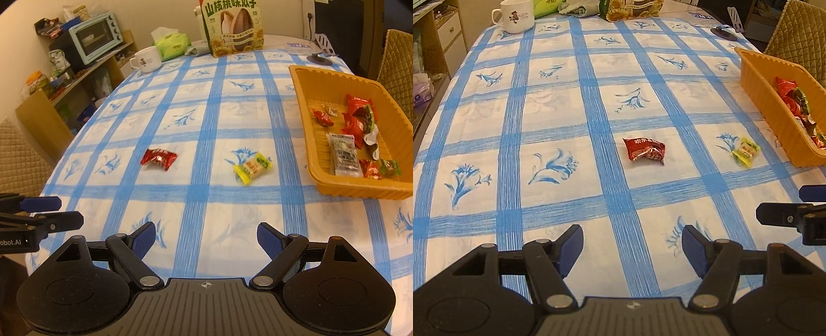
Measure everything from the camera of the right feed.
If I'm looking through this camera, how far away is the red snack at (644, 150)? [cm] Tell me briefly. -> The red snack at (644, 150) lies at roughly 29.1 cm from the camera.
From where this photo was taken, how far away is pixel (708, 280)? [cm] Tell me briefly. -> Relative to the camera, pixel (708, 280) sits at a depth of 6.8 cm.
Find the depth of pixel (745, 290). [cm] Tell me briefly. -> Relative to the camera, pixel (745, 290) sits at a depth of 20.4 cm.
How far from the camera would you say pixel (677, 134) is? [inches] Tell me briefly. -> In camera coordinates, pixel (677, 134) has a depth of 13.0 in.
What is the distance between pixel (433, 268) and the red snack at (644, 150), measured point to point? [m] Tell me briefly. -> The actual distance between pixel (433, 268) and the red snack at (644, 150) is close to 0.276 m.
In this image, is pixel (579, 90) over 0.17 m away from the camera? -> Yep
